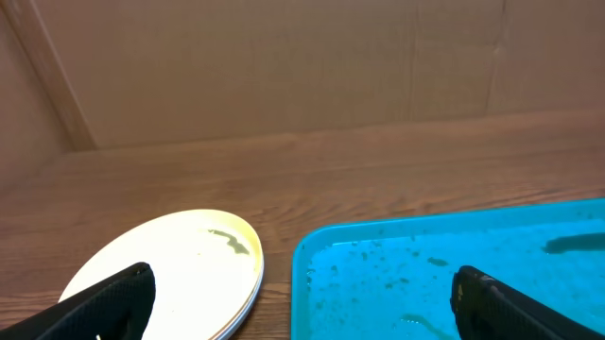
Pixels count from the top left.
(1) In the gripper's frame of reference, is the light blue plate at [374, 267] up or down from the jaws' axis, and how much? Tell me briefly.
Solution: Move 146 millimeters down.
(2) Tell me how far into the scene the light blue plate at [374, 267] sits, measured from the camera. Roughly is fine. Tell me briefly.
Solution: Close to 301 millimeters.
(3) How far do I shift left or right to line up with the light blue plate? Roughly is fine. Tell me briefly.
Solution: Something like 70 millimeters right.
